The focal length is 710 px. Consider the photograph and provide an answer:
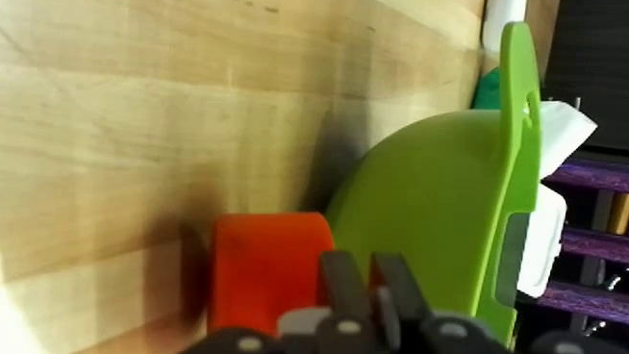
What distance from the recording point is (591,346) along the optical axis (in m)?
0.125

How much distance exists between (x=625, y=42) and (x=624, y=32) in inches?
0.73

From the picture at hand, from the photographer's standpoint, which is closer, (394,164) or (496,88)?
(394,164)

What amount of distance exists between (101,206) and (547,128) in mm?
527

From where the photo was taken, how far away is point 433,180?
0.300 metres

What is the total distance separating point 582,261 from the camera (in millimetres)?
1237

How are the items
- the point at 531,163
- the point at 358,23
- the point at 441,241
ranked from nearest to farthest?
the point at 441,241, the point at 358,23, the point at 531,163

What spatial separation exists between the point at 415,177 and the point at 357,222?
0.031m

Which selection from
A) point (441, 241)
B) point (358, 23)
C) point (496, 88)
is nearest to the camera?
point (441, 241)

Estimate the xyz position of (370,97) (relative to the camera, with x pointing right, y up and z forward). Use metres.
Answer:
(0.030, 0.043, 0.394)

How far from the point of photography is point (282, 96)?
0.292 m

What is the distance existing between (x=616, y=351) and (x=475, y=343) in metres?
0.023

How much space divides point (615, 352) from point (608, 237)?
42.93 inches

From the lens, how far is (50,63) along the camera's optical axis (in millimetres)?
169

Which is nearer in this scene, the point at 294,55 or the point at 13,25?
the point at 13,25

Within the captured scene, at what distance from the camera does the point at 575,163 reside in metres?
1.125

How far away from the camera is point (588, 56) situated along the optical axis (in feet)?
4.497

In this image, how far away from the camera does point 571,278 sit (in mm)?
1243

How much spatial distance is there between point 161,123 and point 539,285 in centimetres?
57.3

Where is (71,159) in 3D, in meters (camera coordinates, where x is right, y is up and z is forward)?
(-0.064, 0.005, 0.181)

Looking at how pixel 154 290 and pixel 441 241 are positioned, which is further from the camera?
pixel 441 241

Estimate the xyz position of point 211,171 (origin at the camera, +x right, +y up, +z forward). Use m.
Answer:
(-0.037, 0.002, 0.248)

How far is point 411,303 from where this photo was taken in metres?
0.143
